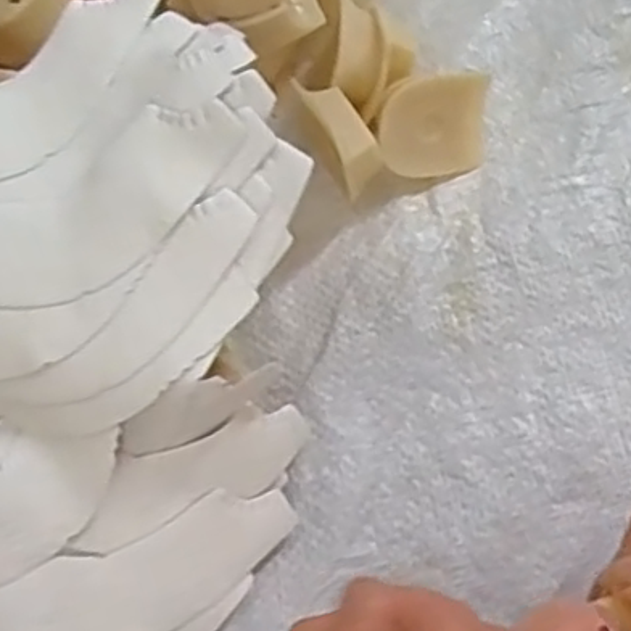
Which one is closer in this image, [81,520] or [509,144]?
[81,520]

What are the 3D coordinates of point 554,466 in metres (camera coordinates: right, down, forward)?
(0.081, 0.051, 0.305)

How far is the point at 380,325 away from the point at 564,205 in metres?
0.09

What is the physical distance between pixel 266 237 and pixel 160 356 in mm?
47

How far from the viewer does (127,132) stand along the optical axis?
0.26 meters

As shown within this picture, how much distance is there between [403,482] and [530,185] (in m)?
0.12

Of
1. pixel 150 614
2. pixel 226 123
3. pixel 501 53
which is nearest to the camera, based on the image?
pixel 226 123

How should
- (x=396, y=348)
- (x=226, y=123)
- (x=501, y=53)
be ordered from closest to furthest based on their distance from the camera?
(x=226, y=123)
(x=396, y=348)
(x=501, y=53)

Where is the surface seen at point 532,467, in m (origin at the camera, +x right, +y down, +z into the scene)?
(0.074, 0.051, 0.305)

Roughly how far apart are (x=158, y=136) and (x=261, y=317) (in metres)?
0.10

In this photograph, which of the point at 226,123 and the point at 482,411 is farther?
the point at 482,411

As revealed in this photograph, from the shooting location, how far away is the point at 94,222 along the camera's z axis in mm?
262

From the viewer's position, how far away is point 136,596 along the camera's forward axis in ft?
0.95

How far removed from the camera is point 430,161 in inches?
13.37

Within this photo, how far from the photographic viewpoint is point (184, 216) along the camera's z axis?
26.3 cm

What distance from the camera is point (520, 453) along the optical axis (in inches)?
12.12

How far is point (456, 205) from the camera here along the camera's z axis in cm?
34.1

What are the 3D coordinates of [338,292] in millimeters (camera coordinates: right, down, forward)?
(9, -9, 334)

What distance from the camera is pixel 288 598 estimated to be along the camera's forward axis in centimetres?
29.8

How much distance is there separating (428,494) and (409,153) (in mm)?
124

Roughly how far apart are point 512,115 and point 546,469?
14.2cm

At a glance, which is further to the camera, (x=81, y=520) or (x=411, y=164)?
(x=411, y=164)

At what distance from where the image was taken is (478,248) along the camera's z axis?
33.5 centimetres
